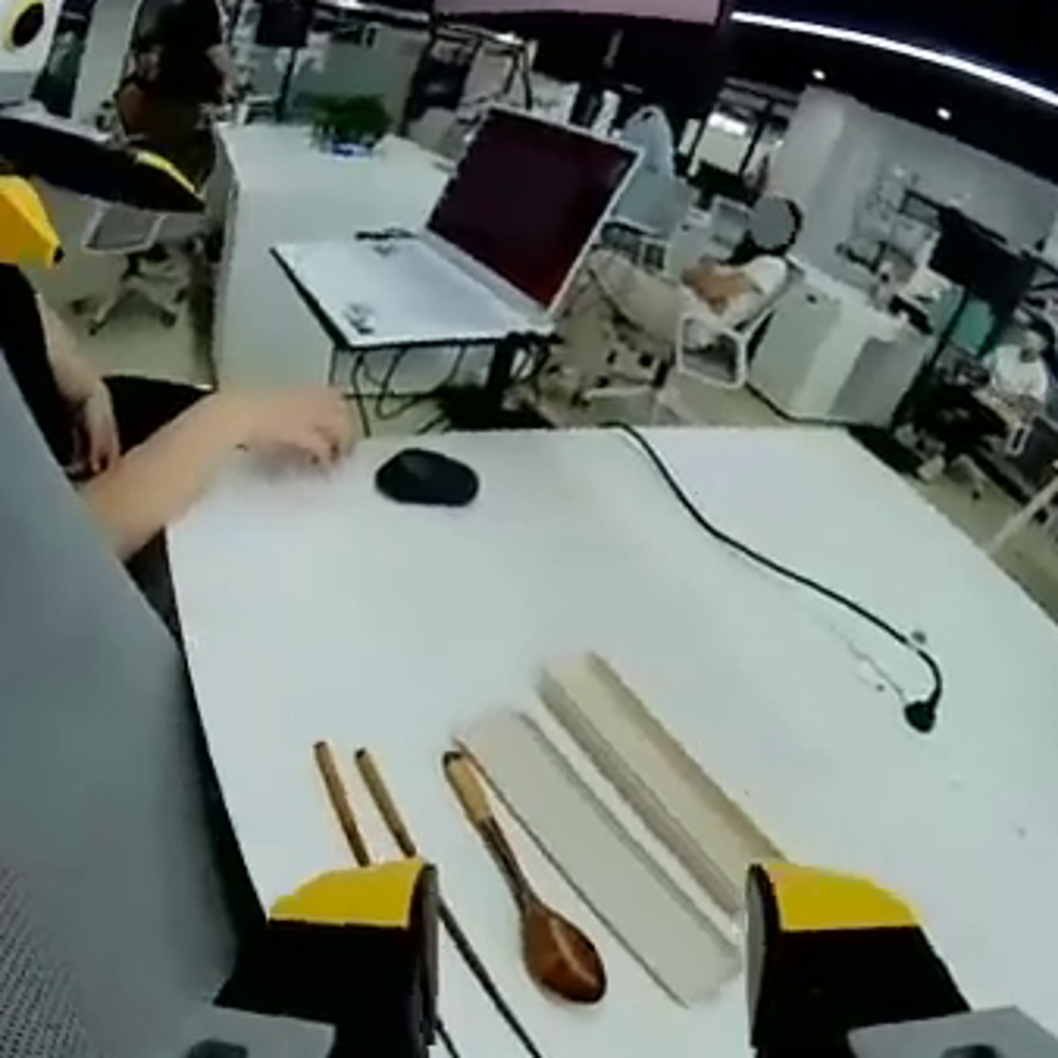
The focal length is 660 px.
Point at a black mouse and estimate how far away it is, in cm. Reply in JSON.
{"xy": [414, 477], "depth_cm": 60.7}
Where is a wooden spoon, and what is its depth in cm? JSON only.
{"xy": [561, 956], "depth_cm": 32.5}
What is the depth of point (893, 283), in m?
4.232
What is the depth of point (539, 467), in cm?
74.1
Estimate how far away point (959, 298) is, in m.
3.430
